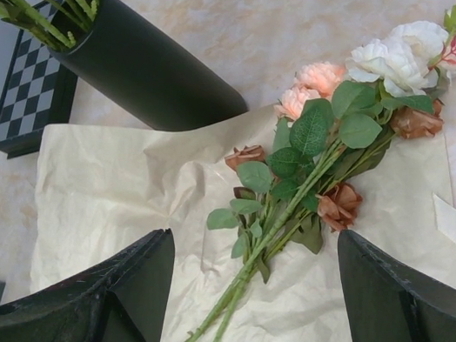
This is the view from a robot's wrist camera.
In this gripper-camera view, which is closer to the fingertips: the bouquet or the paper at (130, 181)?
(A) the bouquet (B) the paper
A
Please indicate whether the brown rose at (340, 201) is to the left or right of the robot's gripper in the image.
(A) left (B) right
B
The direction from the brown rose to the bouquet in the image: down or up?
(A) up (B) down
A
